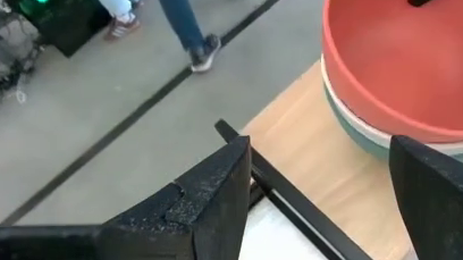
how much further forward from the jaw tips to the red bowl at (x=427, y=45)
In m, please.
Around 0.214 meters to go.
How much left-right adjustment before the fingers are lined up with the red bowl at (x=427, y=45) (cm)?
11.0 centimeters right, more or less.
